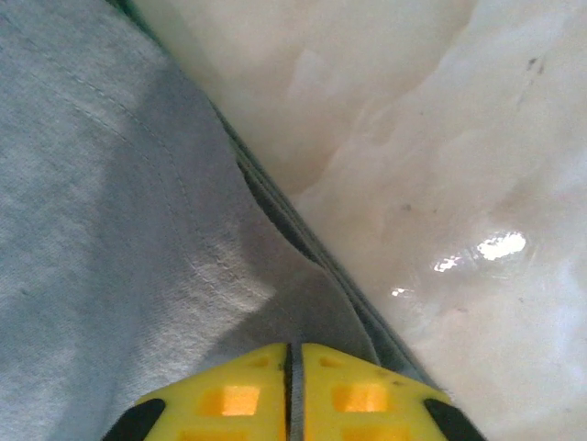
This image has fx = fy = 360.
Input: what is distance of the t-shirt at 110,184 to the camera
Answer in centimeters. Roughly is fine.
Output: 9
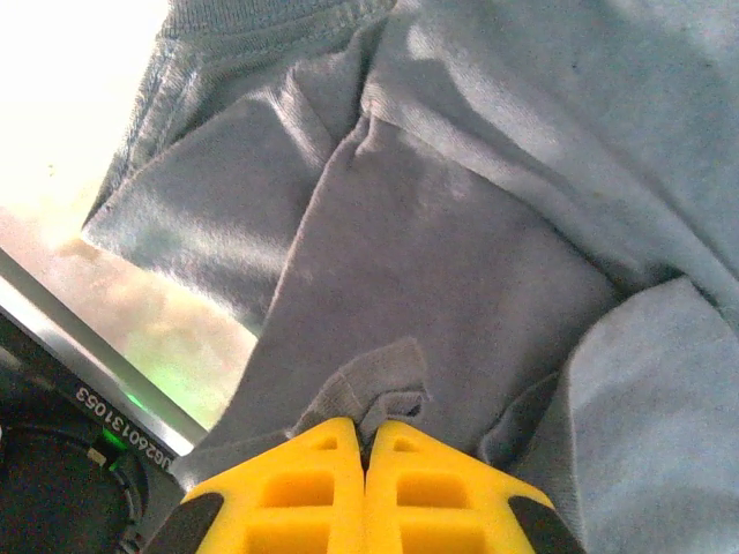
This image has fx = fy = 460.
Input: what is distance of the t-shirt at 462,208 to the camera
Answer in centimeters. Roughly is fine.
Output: 14
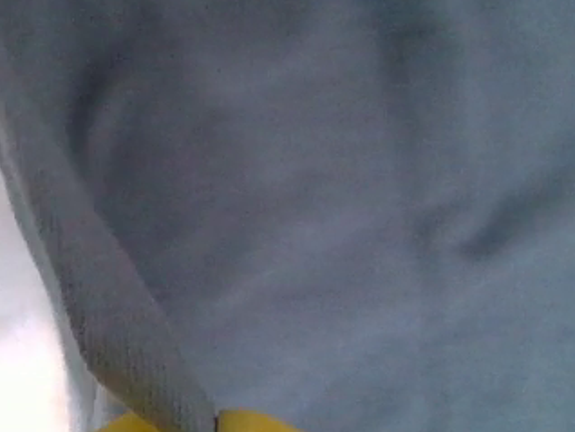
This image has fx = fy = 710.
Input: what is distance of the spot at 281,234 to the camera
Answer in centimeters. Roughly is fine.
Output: 17
